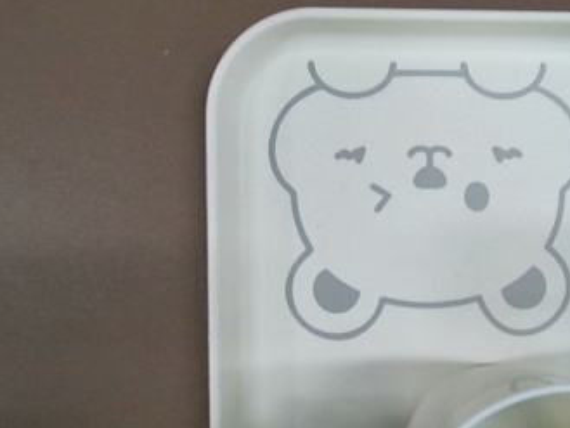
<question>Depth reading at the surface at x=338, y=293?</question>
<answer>21.8cm</answer>
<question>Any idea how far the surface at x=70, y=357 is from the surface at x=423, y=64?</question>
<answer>14.9cm</answer>
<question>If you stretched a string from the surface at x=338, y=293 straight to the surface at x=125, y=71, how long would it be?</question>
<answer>10.0cm</answer>
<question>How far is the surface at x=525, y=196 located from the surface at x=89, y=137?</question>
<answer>14.4cm</answer>
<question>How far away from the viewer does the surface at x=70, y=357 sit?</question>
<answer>22.8cm</answer>
